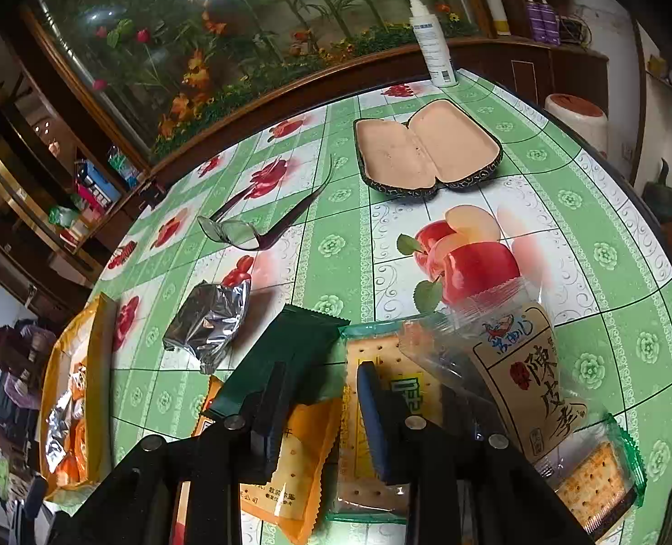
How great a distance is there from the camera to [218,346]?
0.573ft

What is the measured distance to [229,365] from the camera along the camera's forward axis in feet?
0.610

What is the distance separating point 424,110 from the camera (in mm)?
275

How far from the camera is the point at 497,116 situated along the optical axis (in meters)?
0.261

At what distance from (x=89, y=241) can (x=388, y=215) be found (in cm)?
221.5

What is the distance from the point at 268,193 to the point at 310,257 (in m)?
0.147

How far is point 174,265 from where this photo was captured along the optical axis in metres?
0.320

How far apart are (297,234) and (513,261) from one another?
0.178 metres

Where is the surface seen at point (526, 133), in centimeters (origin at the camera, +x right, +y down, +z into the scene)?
(20.5, -15.4, 22.2)

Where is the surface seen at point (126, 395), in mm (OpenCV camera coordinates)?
(-217, 124, 209)

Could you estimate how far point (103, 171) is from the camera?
3.707 ft

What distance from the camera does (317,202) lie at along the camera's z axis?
0.886 feet

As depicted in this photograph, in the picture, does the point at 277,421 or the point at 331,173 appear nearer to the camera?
the point at 277,421

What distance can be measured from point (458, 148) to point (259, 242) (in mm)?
200

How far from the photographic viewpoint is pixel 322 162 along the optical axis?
0.325 metres

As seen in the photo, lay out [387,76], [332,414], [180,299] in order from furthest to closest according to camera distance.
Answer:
[387,76] → [180,299] → [332,414]

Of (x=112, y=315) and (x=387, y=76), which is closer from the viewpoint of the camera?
(x=112, y=315)

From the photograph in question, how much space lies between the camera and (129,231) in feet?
1.755

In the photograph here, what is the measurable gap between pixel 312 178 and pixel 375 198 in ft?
0.330

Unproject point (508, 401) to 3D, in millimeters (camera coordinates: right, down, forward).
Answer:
(61, 43, 76)

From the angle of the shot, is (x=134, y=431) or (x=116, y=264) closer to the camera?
(x=134, y=431)

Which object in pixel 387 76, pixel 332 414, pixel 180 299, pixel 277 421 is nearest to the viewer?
pixel 277 421

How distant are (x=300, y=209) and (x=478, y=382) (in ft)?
0.753
